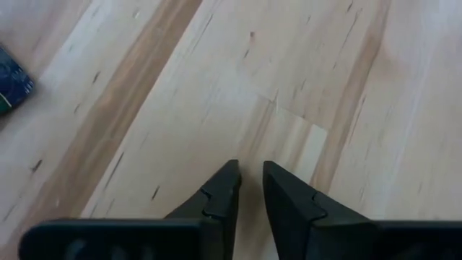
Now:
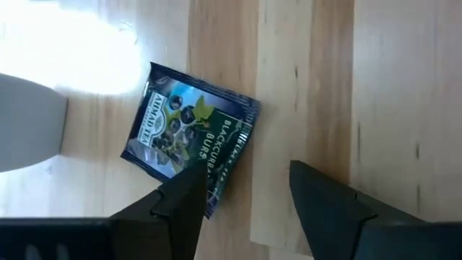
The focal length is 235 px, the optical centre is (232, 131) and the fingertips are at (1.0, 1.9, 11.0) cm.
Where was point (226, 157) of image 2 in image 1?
out of view
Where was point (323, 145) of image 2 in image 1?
[81, 160]
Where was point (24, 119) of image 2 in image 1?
out of view
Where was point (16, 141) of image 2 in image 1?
out of view
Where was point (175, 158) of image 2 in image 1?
out of view
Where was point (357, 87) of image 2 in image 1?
[139, 119]
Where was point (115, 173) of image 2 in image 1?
out of view
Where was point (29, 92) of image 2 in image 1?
out of view
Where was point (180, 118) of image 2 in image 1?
out of view
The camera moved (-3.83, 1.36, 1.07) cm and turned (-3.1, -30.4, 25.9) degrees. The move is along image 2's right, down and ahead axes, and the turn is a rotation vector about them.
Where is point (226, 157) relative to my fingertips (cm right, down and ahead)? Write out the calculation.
Same point in image 1: out of view, so can't triangulate
Depth ≈ 12.0 cm
Right of the camera = (x - centre x) · depth / focal length = (226 - 232) · 12.0 / 235 = -0.3 cm
Down from the camera = (y - centre y) · depth / focal length = (157 - 131) · 12.0 / 235 = 1.3 cm
Offset = (right, down, depth) - fingertips = (-0.3, 1.3, 12.0) - (1.0, 1.9, 11.0) = (-1.3, -0.6, 1.0) cm
Between the fingers? maybe
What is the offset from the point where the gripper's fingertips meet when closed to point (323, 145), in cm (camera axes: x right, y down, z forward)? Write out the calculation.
Same point in image 1: (81, 160)
Lens distortion: small
Corrected for the turn = (81, 160) rotated by (3.1, 30.4, -25.9) degrees = (239, 172)
Parallax in x = 239 - 323 = -84 px
Pixels from centre = 239 - 232 = 7 px
Depth = (focal length · move right - pixels from centre · move ahead) / parallax = (235 · (-3.83) - 7 · 1.07) / (-84) = (-900.05 - 7.49) / (-84) = -907.54 / (-84) = 10.8 cm
Right of the camera = (x - centre x) · depth / focal length = (323 - 232) · 10.8 / 235 = 4.2 cm
Down from the camera = (y - centre y) · depth / focal length = (145 - 131) · 10.8 / 235 = 0.6 cm
Offset = (right, down, depth) - fingertips = (4.2, 0.6, 10.8) - (1.0, 1.9, 11.0) = (3.2, -1.3, -0.2) cm
Between the fingers? maybe
